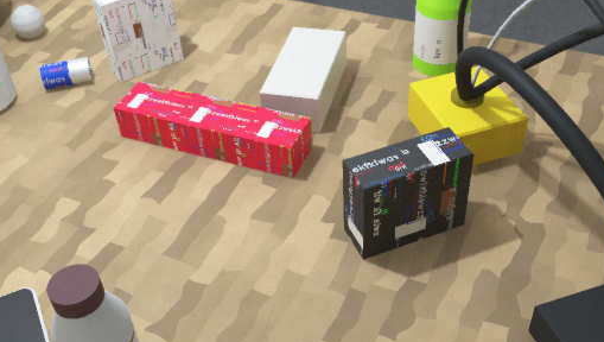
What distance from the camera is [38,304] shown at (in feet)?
1.795

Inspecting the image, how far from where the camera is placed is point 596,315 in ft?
1.584

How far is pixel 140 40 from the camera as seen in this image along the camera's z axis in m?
0.761

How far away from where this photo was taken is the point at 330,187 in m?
0.637

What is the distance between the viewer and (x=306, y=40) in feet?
2.427

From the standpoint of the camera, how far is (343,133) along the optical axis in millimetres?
691

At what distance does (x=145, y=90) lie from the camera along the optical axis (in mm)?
700

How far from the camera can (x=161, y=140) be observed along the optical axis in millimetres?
685

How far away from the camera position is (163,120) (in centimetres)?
66.6
